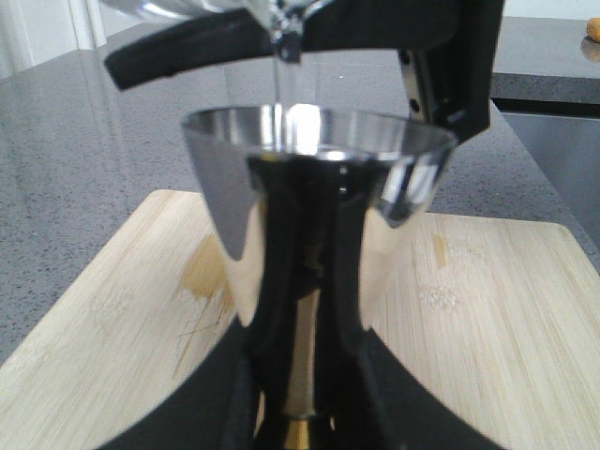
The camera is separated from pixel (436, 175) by 7.2 centimetres.
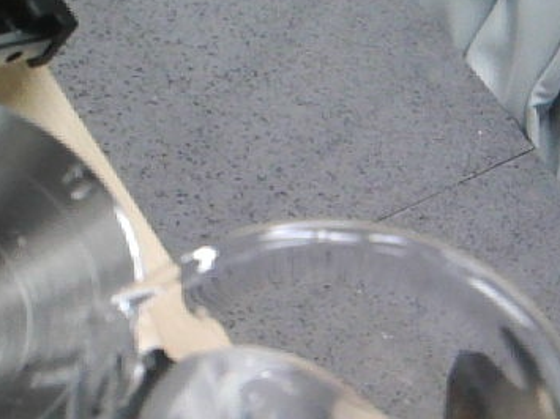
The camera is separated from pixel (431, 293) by 17.3 centimetres.
